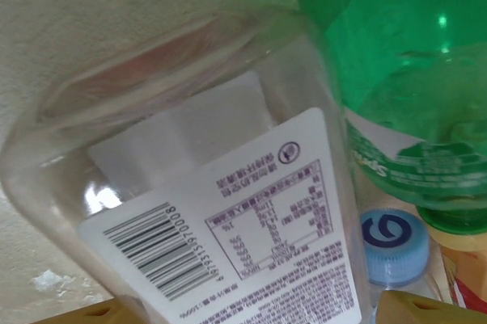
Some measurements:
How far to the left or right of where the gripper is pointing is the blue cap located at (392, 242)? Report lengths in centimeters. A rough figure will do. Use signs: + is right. 5
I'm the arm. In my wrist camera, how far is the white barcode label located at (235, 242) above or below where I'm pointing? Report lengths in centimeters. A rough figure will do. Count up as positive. 3
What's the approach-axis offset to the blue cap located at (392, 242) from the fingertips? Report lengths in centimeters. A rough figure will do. 3
